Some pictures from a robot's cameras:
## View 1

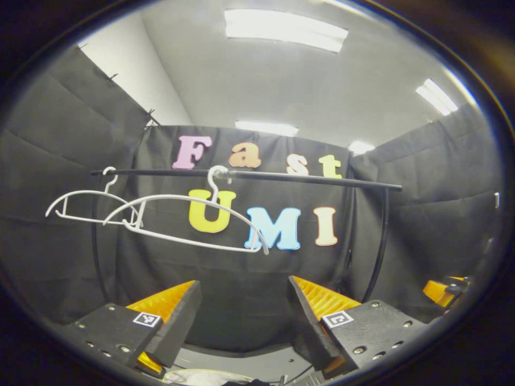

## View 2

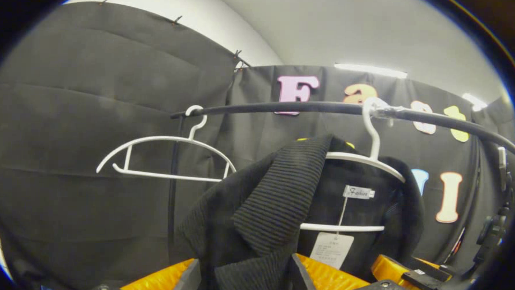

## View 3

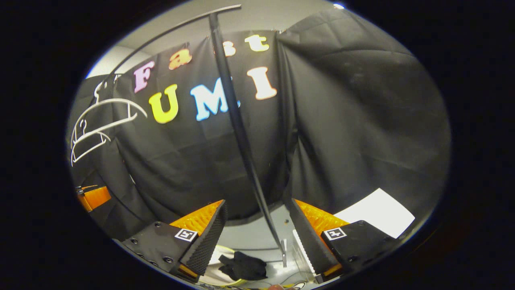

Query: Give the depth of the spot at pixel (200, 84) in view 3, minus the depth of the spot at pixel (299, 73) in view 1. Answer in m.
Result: -0.75 m
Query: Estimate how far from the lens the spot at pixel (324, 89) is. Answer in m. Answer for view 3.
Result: ~0.62 m
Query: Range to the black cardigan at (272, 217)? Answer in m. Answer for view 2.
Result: ~0.12 m
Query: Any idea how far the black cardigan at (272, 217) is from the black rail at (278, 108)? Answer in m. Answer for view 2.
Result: ~0.22 m
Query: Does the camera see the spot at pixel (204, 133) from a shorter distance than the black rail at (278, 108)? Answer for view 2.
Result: nope
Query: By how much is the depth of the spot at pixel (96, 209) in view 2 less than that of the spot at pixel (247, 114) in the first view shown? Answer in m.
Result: 1.97 m
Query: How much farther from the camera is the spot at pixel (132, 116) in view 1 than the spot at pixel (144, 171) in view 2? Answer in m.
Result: 0.19 m
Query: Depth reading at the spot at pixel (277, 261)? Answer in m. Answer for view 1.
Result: ~0.98 m
